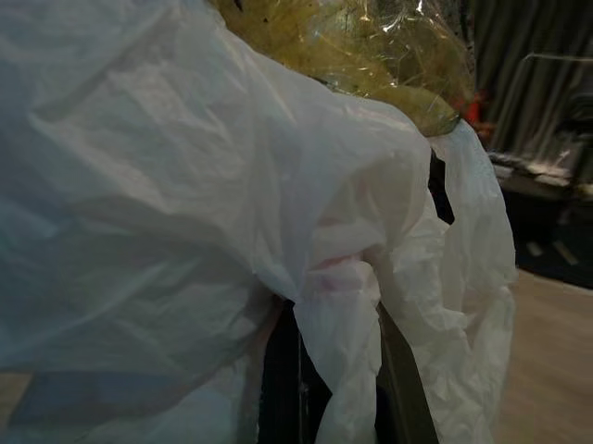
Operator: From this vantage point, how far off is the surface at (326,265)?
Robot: 7.2 cm
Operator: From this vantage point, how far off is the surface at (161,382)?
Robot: 7.8 cm
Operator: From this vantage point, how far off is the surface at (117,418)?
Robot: 7.7 cm
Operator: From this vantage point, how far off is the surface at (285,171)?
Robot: 7.3 cm
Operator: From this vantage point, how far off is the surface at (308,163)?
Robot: 7.2 cm
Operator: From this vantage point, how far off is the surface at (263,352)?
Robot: 7.8 cm
